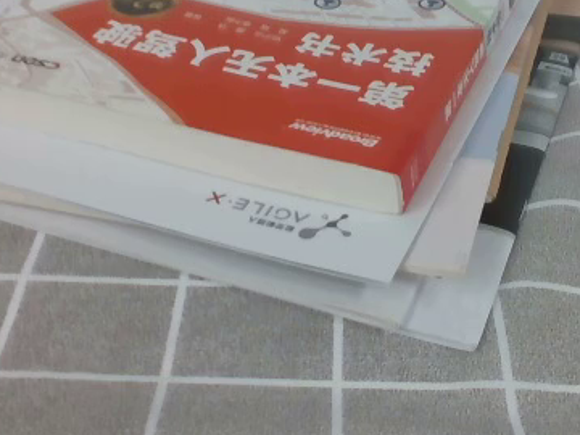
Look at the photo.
What distance is the spot at pixel (x=575, y=348) from the camera at? 28.7 cm.
need distance the spot at pixel (x=171, y=411) to the spot at pixel (x=13, y=281) 7.5 cm.
Can you tell if the spot at pixel (x=352, y=60) is closer to the camera than the spot at pixel (x=171, y=411)? No.
is the spot at pixel (x=189, y=413) further away than 10 cm from cam Yes.
How long would a straight line from the spot at pixel (x=352, y=60) to the spot at pixel (x=455, y=140) be? 4.8 cm.
The spot at pixel (x=218, y=174) to the spot at pixel (x=189, y=413), how far? 8.7 cm.
